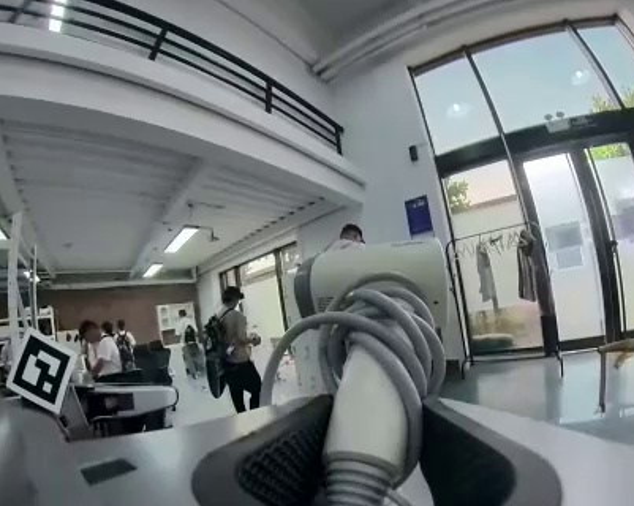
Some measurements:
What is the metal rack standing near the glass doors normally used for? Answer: Hanging clothes
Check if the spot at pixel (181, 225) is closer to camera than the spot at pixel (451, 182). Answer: nope
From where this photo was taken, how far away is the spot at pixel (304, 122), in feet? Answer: 10.0 ft
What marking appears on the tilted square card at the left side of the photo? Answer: The card bears a black and white block pattern resembling a fiducial marker.
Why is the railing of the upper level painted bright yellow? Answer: The railing of the upper level is black, not bright yellow.
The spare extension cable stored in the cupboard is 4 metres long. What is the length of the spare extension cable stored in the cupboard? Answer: The spare extension cable is 4 metres long.
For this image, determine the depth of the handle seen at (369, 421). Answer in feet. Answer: 0.2 ft
